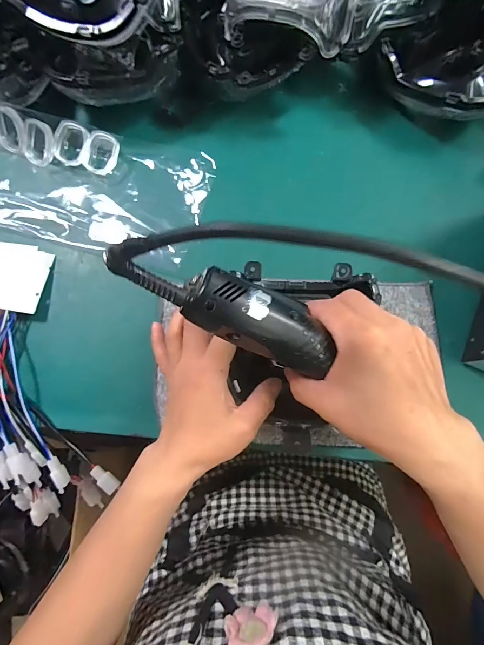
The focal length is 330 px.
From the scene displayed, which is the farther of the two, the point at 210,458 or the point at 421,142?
the point at 421,142

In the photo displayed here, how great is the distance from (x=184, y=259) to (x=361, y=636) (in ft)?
1.090

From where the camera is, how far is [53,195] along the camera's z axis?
359 millimetres

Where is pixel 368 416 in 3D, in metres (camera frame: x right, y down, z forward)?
(0.072, 0.054, 0.186)

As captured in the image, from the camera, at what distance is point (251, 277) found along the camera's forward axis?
29.3 centimetres

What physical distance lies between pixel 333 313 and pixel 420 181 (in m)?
0.254

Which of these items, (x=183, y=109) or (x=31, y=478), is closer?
(x=31, y=478)

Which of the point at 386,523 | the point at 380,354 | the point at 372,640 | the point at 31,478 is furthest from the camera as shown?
the point at 386,523

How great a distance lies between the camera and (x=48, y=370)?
331 mm

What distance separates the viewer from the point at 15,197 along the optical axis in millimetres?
355

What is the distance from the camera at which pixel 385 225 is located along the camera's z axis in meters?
0.349

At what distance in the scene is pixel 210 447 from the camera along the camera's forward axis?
235 mm

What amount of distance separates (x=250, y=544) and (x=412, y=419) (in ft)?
0.821

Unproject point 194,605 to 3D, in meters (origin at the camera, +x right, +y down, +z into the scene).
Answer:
(-0.037, 0.220, 0.248)

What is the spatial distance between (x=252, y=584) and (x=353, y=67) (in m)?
0.542

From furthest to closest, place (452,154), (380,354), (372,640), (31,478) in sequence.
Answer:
1. (452,154)
2. (31,478)
3. (372,640)
4. (380,354)

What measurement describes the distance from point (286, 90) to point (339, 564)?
49.6 cm

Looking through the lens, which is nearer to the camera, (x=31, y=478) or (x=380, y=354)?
(x=380, y=354)

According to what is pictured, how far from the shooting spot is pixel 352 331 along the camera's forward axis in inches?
7.70

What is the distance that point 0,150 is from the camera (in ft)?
1.234

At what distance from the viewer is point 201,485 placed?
466mm

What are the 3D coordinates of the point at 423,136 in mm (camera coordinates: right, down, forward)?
(202, -205, 372)
